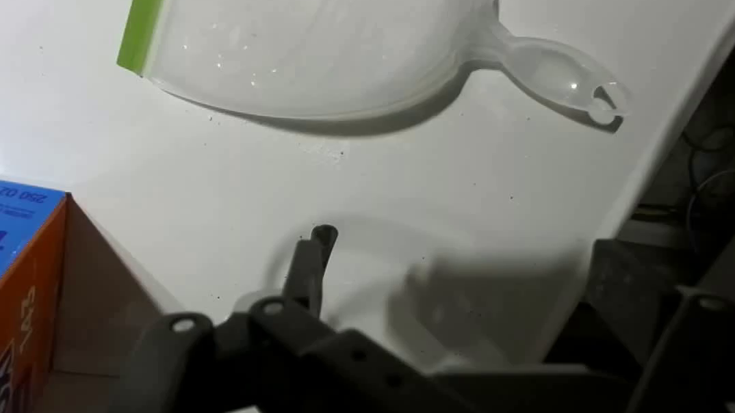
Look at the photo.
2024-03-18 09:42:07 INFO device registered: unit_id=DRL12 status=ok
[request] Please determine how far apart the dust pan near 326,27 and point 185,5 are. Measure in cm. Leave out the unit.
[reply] 8.4
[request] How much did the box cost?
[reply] The photo can't show what the box cost.
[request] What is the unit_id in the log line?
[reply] The unit_id is DRL12.
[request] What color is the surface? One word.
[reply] White
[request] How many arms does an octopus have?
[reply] An octopus has eight arms.
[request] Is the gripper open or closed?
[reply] It is open
